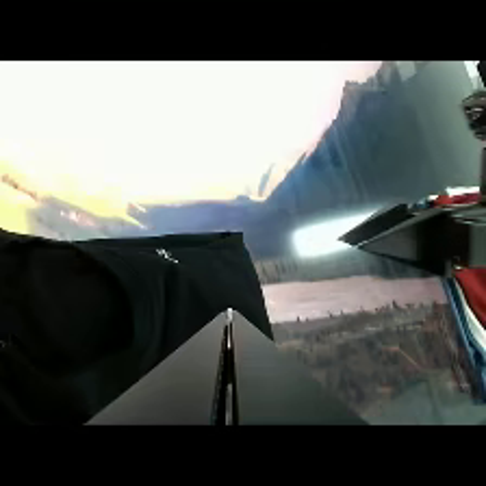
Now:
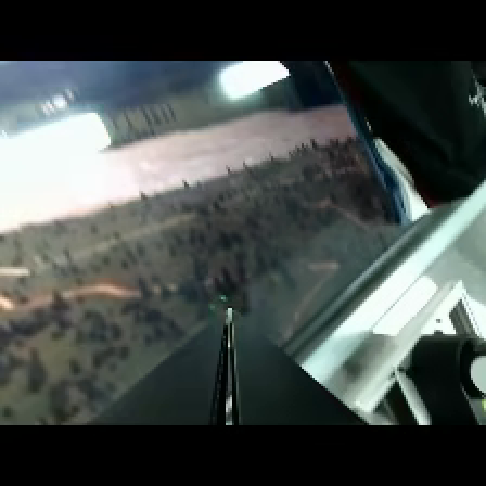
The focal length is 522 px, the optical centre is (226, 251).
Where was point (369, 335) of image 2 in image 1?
out of view
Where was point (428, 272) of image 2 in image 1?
out of view
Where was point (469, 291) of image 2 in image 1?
out of view
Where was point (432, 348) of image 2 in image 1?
out of view
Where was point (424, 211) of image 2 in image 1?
out of view
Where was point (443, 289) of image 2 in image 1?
out of view
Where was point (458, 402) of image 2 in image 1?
out of view
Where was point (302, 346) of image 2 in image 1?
out of view
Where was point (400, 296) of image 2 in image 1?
out of view
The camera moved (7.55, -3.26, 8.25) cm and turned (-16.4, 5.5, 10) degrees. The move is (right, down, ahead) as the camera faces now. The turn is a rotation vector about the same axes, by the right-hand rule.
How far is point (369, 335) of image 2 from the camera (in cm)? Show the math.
In image 1: out of view, so can't triangulate
Depth by eye ~ 72.9 cm
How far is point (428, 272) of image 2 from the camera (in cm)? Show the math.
In image 1: out of view, so can't triangulate
Depth by eye ~ 84.2 cm
